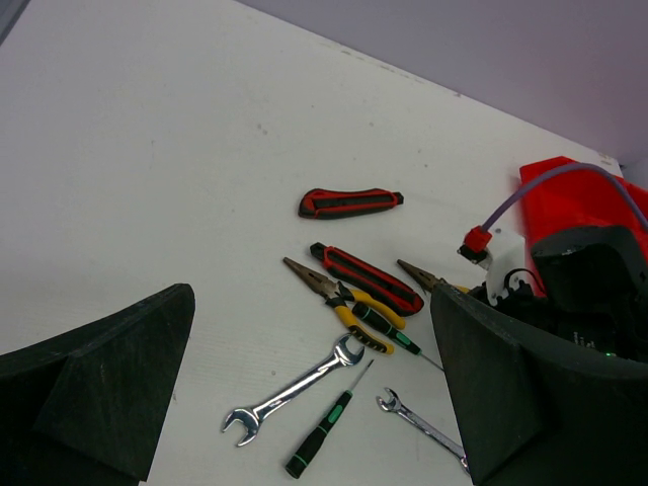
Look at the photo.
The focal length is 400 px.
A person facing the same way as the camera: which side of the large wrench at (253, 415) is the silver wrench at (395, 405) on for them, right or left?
right
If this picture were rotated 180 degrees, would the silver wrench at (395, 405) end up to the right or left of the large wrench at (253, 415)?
left
